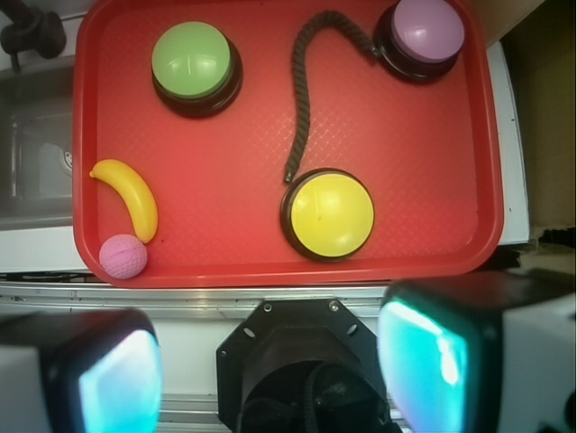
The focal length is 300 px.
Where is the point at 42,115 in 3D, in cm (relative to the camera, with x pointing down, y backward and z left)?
(-11.9, -31.6, 26.2)

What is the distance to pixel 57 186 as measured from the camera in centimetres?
31.4

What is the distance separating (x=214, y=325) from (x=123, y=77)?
10.88 inches

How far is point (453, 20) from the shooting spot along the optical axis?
0.847ft

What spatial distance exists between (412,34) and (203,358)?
0.374 m

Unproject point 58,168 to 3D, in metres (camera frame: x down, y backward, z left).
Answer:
(-0.058, -0.314, 0.238)

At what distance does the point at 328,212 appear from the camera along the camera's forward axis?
0.262 metres

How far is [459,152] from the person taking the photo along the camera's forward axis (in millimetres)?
297

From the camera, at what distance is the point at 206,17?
301 mm

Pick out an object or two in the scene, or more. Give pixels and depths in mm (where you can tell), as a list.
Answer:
- rope (301, 108)
- yellow button (331, 215): 262 mm
- pink button (425, 32): 258 mm
- green button (190, 60): 265 mm

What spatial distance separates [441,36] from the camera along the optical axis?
0.258 m

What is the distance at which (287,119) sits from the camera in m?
0.299

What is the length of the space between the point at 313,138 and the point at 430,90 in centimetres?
13.3

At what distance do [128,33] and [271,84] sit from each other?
167 millimetres

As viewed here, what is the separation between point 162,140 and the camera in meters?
0.301
